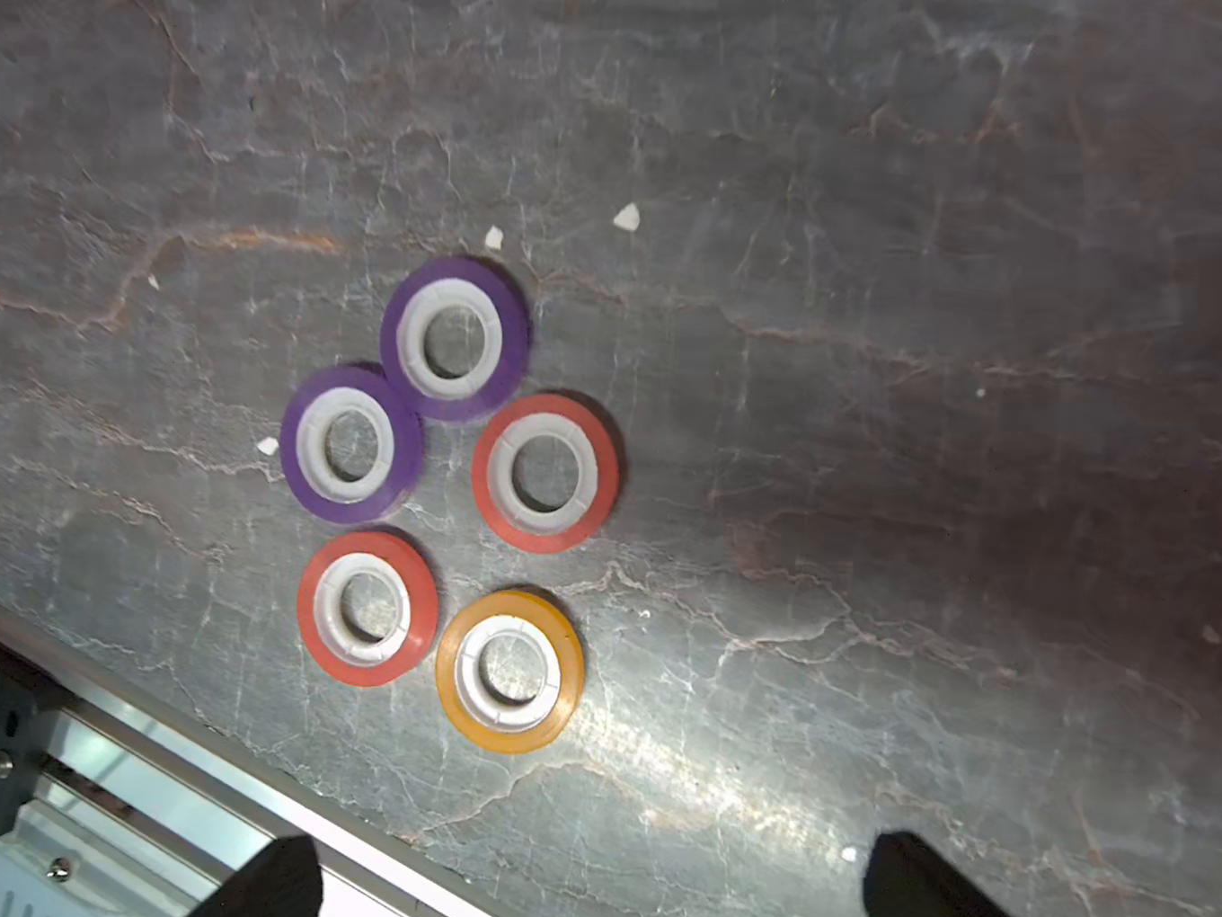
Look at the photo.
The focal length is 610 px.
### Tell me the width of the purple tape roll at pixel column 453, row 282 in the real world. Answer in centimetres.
5.4

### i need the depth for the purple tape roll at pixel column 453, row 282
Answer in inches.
8.5

